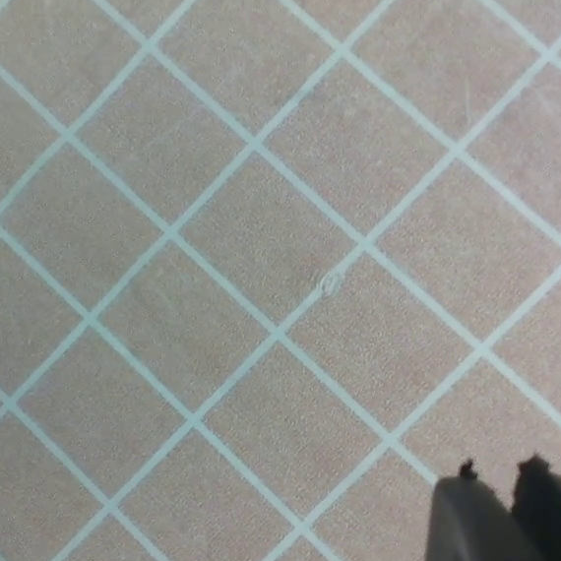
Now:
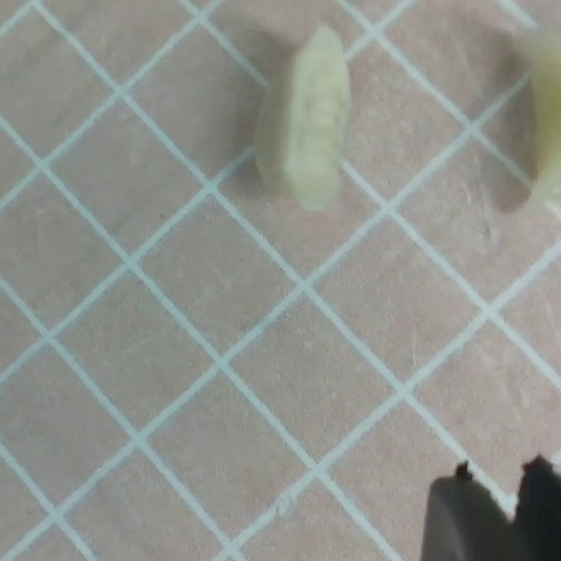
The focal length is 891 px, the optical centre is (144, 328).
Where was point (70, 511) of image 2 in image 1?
[104, 313]
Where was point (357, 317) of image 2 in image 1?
[400, 75]
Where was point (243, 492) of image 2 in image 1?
[287, 276]
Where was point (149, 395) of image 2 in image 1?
[179, 184]
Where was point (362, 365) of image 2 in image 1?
[409, 127]
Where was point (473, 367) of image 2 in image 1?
[532, 116]
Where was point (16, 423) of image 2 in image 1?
[41, 229]
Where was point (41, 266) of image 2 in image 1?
[53, 59]
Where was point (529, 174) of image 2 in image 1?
out of view
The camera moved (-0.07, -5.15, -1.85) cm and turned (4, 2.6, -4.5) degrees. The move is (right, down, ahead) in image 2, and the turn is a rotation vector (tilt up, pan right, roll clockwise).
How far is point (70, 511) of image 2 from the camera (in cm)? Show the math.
Match in image 1: (104, 313)
Lens distortion: small
Without the rotation = (104, 313) rotated by (-4, -2.6, 4.5) degrees = (62, 371)
Disparity in y = 371 - 511 = -140 px
Pixels from centre = 371 - 328 = 43 px
Depth = (focal length * move down - pixels from centre * move ahead) / disparity = (891 * (-5.15) - 43 * (-1.85)) / (-140) = (-4588.65 - (-79.55)) / (-140) = -4509.1 / (-140) = 32.2 cm
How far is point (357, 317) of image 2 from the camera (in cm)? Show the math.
Match in image 1: (400, 75)
Lens distortion: small
Without the rotation = (400, 75) rotated by (-4, -2.6, 4.5) degrees = (369, 162)
Disparity in y = 162 - 317 = -155 px
Pixels from centre = 162 - 328 = -166 px
Depth = (focal length * move down - pixels from centre * move ahead) / disparity = (891 * (-5.15) - (-166) * (-1.85)) / (-155) = (-4588.65 - 307.1) / (-155) = -4895.75 / (-155) = 31.6 cm
